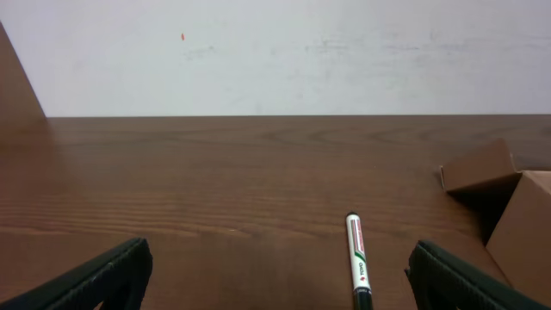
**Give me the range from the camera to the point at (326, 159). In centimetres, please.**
about 46.3cm

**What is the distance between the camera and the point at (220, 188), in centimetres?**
about 40.5cm

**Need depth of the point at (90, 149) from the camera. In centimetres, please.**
about 51.9cm

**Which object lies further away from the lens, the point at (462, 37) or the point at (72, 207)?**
the point at (462, 37)

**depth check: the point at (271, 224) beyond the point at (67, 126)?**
no

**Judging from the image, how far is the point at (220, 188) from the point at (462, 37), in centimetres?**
about 50.5cm

